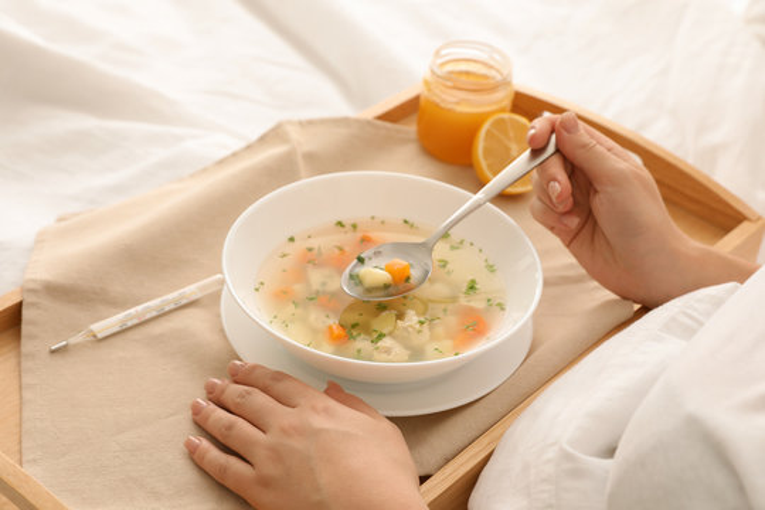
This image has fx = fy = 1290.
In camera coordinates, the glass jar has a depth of 91.1 centimeters.
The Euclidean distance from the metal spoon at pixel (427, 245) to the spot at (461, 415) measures 11.6 centimeters.
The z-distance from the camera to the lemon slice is 90.7 centimeters.
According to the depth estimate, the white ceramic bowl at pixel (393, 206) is 82.8 centimeters from the camera.
